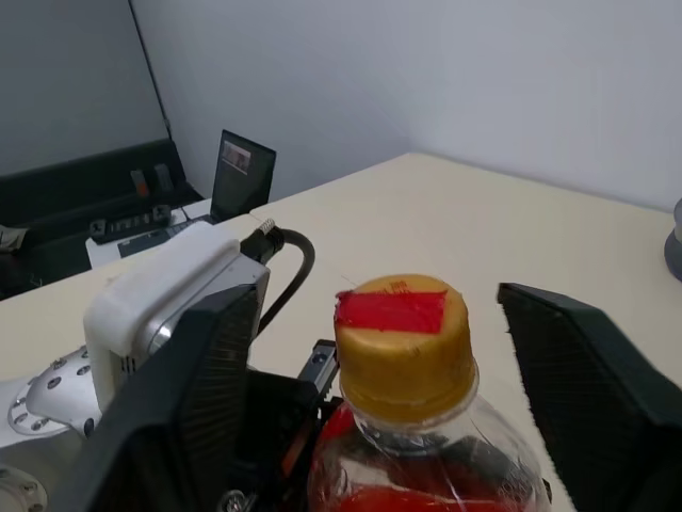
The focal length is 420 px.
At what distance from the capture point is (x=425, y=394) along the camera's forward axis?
82 mm

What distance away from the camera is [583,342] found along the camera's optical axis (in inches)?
2.75

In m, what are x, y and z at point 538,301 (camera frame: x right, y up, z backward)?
(0.040, -0.009, -0.083)

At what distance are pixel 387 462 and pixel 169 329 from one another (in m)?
0.06

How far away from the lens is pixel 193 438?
6.3 cm

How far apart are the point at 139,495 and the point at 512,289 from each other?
0.08 meters

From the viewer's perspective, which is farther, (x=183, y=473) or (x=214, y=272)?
(x=214, y=272)

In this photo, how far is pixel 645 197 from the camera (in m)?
0.55

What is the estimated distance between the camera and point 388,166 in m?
0.80

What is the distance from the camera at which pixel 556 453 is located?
77 millimetres

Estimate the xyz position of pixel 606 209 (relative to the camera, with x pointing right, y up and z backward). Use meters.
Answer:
(0.359, 0.064, -0.550)

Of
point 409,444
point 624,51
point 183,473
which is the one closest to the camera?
point 183,473

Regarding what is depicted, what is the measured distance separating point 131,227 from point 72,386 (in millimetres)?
905

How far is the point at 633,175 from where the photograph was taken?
21.83 inches

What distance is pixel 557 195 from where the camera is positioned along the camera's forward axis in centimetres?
60.3

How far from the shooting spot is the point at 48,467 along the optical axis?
0.17m

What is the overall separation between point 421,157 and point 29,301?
0.68m

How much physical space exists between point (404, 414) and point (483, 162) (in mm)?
730

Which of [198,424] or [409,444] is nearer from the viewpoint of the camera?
[198,424]

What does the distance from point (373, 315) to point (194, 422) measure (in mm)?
39

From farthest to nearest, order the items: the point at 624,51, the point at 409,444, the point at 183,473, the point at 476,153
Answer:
the point at 476,153 > the point at 624,51 > the point at 409,444 > the point at 183,473

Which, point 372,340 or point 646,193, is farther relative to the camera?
point 646,193

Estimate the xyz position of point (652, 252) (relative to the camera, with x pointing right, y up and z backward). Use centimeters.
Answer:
(34.6, 0.6, -45.3)
